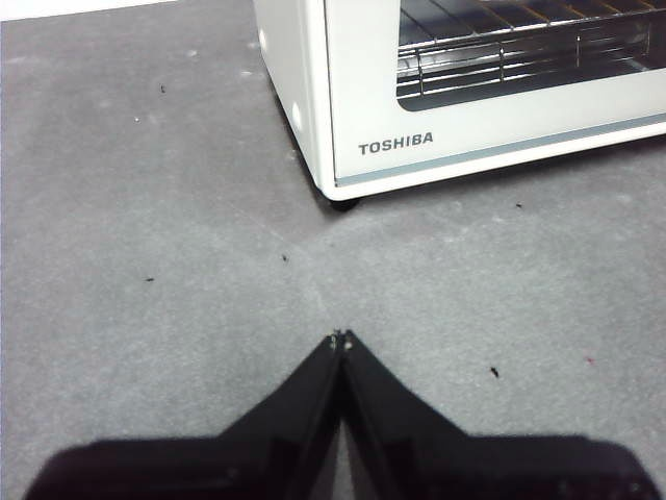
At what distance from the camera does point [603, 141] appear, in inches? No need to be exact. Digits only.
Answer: 11
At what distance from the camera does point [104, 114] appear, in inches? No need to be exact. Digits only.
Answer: 15
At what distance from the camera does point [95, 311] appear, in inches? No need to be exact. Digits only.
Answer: 9
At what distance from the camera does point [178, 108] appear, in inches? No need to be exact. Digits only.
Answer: 16
